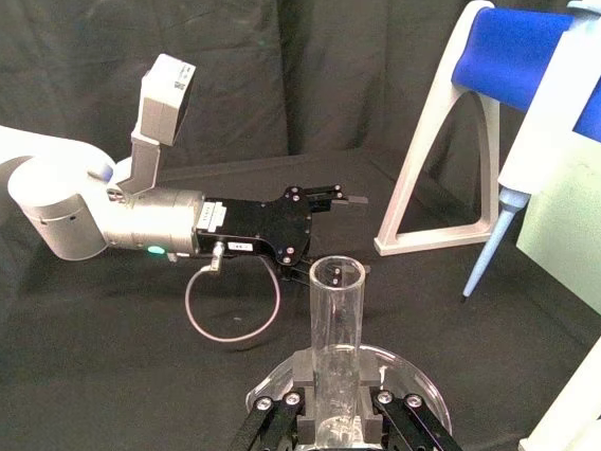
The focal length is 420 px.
Query: How far into the scene is the spot at pixel (207, 193), counting from the camera?
Result: About 68 cm.
Query: Please give distance of the spot at pixel (530, 260) from the spot at pixel (207, 193).
Result: About 48 cm, straight-line.
Query: Work out how far the spot at pixel (590, 206) is from the spot at pixel (381, 208).
Result: ~43 cm
Query: Need the farther of the spot at pixel (590, 206) and the spot at pixel (502, 247) from the camera.
Result: The spot at pixel (590, 206) is the more distant one.
Query: I want the depth gap: how far behind the spot at pixel (560, 146) is the spot at pixel (101, 32)?
Result: The spot at pixel (101, 32) is 37 cm farther back.
